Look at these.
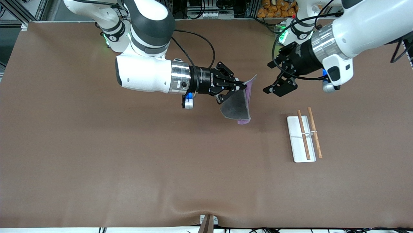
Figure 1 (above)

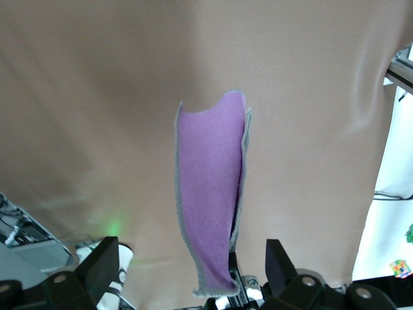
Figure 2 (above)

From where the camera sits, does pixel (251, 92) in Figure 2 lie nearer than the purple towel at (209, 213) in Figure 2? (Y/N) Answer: N
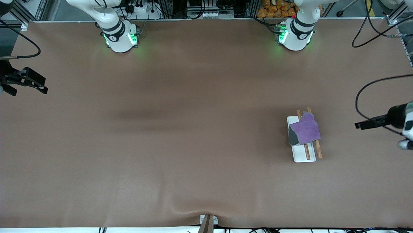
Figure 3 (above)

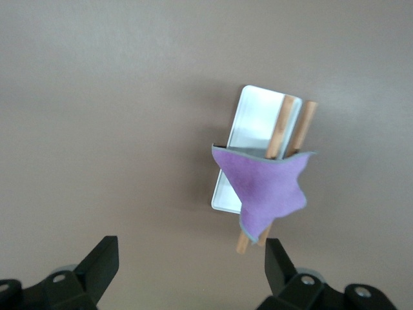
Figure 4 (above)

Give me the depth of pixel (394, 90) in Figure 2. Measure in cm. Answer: 62
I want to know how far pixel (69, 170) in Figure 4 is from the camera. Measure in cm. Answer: 46
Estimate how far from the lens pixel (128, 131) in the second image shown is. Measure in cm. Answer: 66
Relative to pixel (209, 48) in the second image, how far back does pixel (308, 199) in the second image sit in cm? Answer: 33
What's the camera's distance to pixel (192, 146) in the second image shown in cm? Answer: 22
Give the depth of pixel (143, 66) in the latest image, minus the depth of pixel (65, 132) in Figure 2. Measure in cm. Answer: -24
